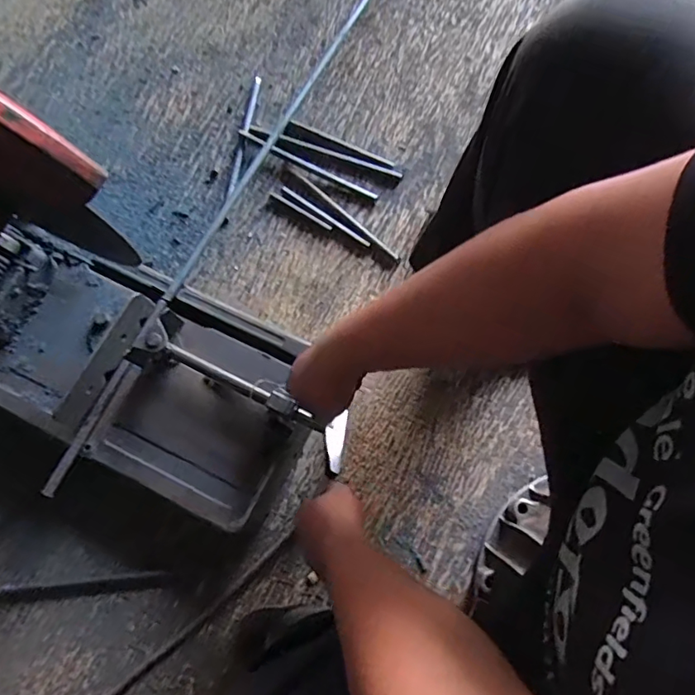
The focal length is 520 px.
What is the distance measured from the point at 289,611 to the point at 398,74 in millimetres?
815

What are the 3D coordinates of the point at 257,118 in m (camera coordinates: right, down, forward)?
(-0.145, -0.368, 0.846)

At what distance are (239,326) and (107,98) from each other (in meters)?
0.500

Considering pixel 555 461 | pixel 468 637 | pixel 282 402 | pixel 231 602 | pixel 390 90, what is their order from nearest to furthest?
pixel 468 637 < pixel 555 461 < pixel 282 402 < pixel 231 602 < pixel 390 90

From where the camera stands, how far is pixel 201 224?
2.642 feet

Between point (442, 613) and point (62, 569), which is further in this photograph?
point (62, 569)

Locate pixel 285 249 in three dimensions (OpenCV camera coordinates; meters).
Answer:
(-0.094, -0.149, 0.795)

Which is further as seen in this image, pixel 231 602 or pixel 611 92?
pixel 231 602

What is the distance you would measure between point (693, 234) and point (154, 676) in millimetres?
729

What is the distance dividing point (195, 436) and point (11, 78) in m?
0.705

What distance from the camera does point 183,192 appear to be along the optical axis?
2.691 feet

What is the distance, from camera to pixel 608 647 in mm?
198

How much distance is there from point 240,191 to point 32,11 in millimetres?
531

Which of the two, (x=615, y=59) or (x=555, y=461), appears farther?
(x=555, y=461)

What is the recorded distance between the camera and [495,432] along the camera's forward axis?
70.5 centimetres

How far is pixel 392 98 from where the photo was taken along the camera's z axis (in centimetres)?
84.7

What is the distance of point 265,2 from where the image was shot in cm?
90.8

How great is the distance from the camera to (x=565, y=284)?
0.279 metres

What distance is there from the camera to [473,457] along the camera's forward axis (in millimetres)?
698

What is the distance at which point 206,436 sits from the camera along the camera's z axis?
65.5cm

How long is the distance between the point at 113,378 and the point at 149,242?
24.0cm

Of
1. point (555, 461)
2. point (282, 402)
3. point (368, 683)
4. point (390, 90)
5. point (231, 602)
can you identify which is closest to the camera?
point (368, 683)

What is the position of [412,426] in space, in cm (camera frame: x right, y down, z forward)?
(8.9, 10.7, 71.2)
